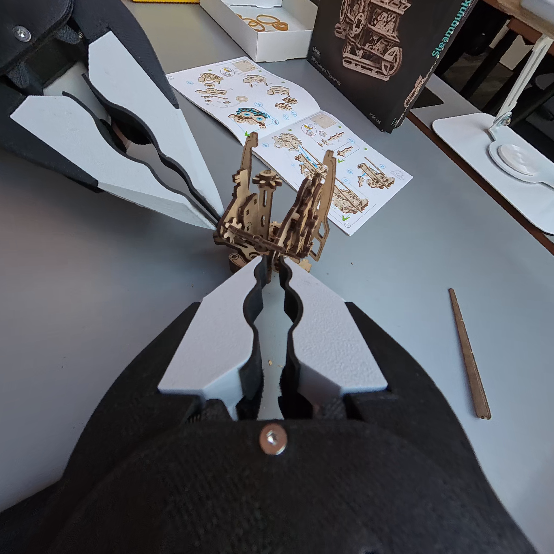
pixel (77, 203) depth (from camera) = 19.0 cm.
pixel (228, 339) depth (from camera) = 7.9 cm.
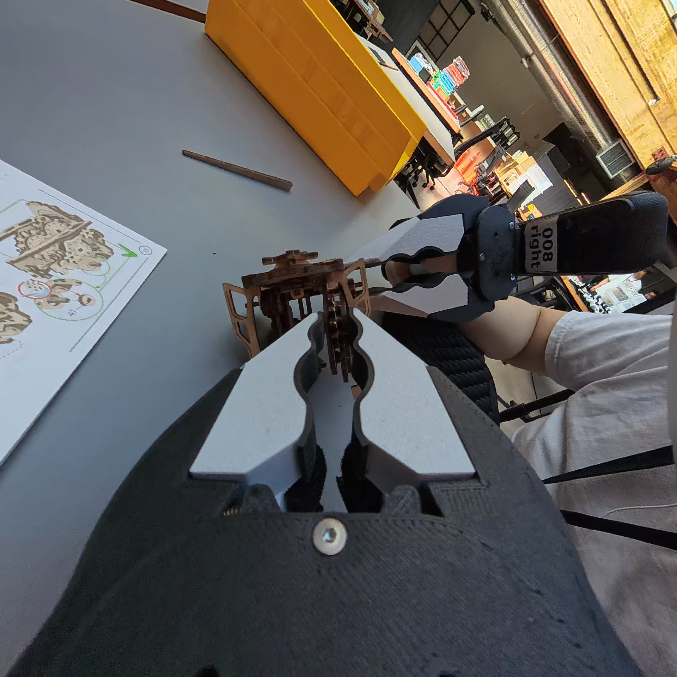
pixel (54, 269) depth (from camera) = 13.2 cm.
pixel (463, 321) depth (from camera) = 22.0 cm.
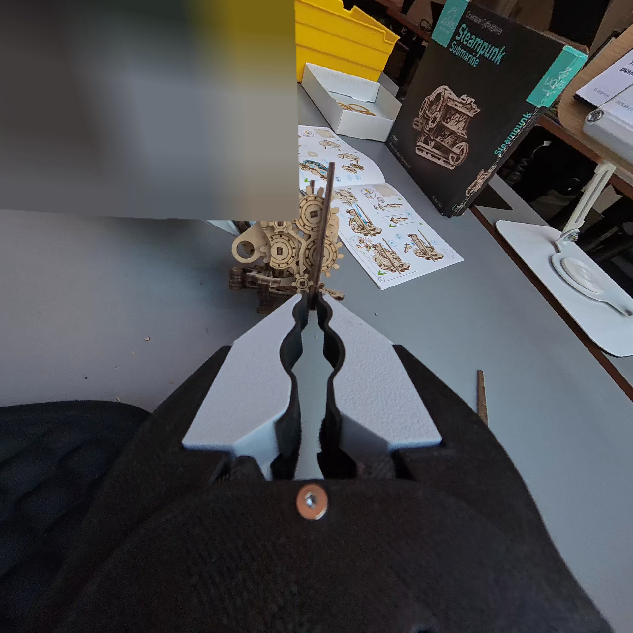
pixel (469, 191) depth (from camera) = 32.9 cm.
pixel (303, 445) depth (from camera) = 15.3 cm.
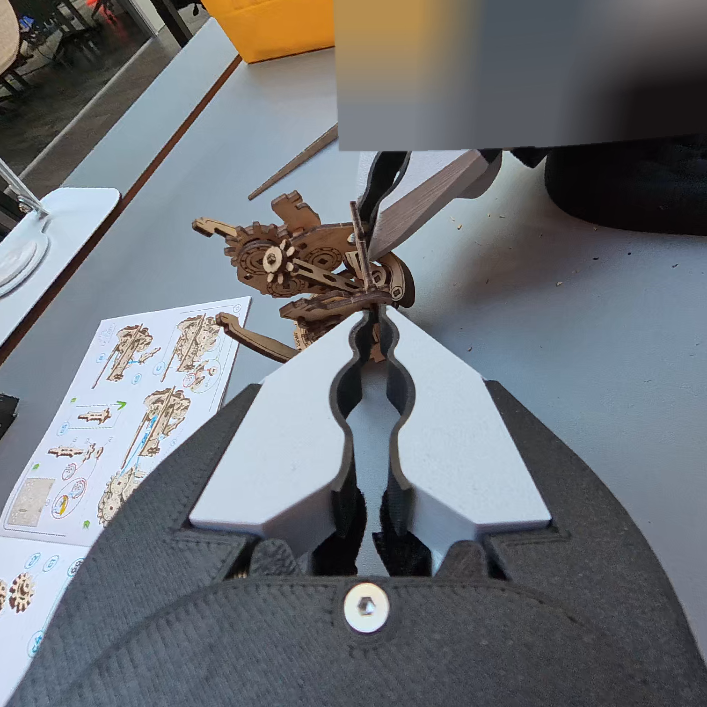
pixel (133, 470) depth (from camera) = 22.2 cm.
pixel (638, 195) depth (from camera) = 16.2 cm.
